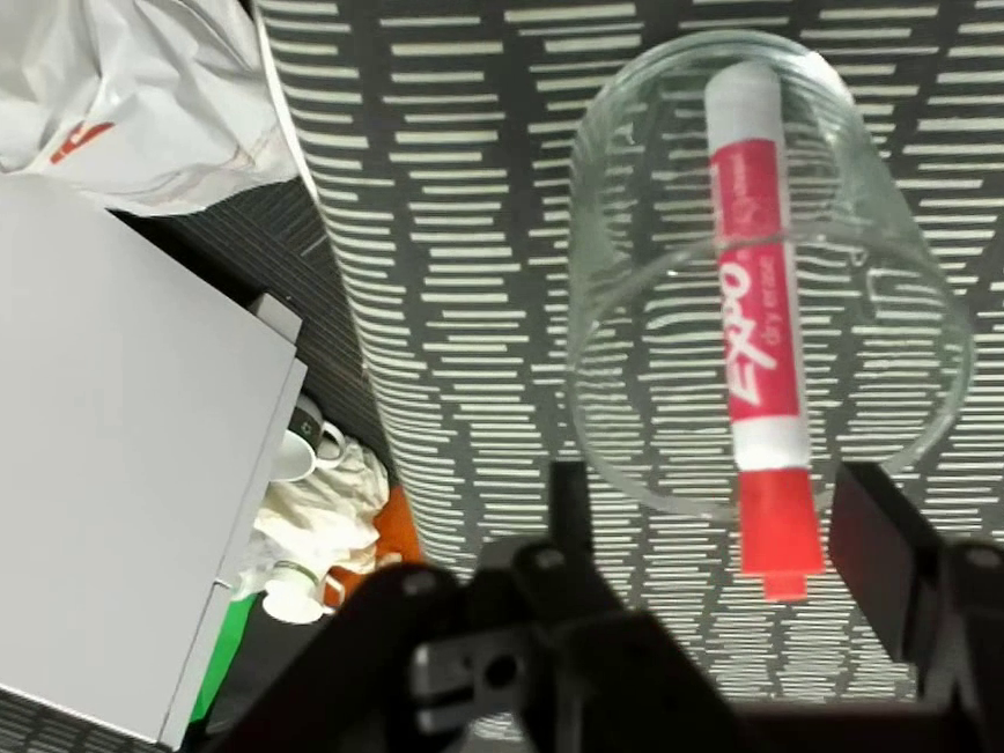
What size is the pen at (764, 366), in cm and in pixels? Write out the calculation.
Physical span ≈ 13.2 cm
Edges: (739, 63), (785, 602)
Span in the image = √((785 − 739)² + (602 − 63)²) = 541 px
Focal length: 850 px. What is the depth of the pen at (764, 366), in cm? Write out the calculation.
Depth = focal length × physical span / span in the image = 850 × 13.2 / 541 = 20.7 cm
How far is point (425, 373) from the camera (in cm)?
28.5
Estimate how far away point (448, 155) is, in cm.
22.8
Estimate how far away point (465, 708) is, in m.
0.119
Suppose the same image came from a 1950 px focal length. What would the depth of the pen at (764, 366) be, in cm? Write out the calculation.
Depth = focal length × physical span / span in the image = 1950 × 13.2 / 541 = 47.6 cm
